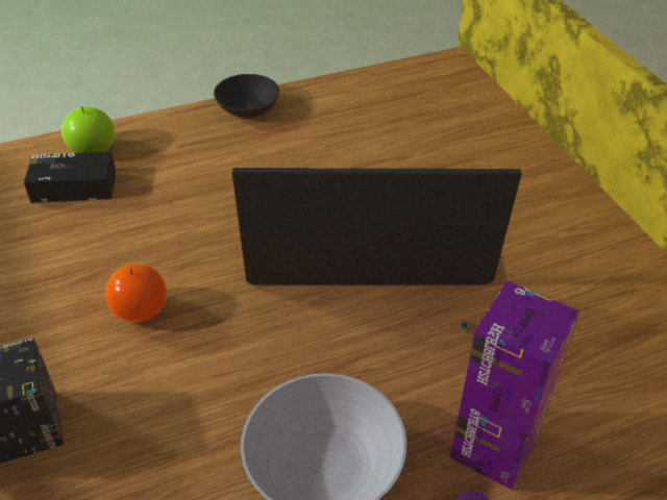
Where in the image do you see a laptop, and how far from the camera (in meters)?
[372, 224], 0.908 meters

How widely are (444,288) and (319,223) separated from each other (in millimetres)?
196

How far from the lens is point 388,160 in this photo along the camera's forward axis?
3.866 ft

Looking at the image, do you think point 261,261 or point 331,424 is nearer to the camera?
point 331,424

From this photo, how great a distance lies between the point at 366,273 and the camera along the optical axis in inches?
38.48

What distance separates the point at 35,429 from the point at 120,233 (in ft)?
1.080

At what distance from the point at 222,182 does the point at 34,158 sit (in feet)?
0.849

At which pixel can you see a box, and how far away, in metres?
[511,381], 0.693 metres

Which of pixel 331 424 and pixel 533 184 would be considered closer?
pixel 331 424

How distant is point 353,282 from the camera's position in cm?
99.3

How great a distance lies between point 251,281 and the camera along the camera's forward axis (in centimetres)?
98.9

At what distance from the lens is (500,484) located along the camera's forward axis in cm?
80.1

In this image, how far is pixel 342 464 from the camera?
81.4 centimetres

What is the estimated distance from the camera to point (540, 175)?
1156mm

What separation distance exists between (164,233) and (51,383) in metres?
0.274

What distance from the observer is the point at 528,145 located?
3.964ft

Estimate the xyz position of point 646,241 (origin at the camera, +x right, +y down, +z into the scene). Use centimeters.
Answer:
(42.2, -1.2, 105.8)

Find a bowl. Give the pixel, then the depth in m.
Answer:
[323,441], 0.833 m

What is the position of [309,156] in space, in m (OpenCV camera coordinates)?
(-0.036, -0.139, 1.184)

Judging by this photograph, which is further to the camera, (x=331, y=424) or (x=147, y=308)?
(x=147, y=308)
